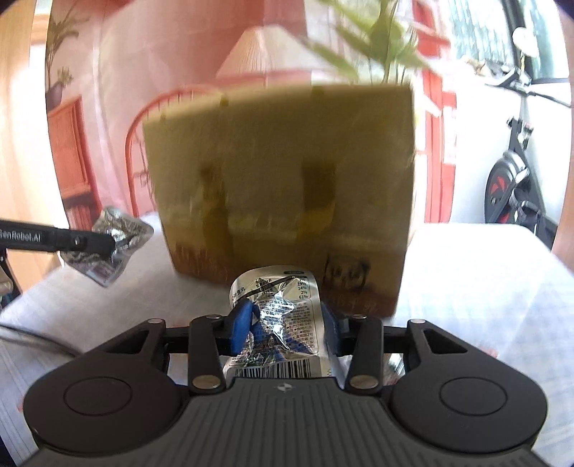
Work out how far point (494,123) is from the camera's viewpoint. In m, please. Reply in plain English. About 1.123 m from the camera.
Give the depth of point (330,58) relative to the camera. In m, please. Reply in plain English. Depth: 0.516 m.
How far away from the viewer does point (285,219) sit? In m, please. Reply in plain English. 0.242 m or so.
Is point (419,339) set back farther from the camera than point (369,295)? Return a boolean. False
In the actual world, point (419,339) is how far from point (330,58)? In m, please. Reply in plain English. Close to 0.637 m.
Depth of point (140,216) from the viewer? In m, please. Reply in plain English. 0.710 m, roughly.
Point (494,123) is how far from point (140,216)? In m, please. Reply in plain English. Somewhere around 1.836 m.
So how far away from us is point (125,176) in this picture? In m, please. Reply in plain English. Looks like 0.656 m.
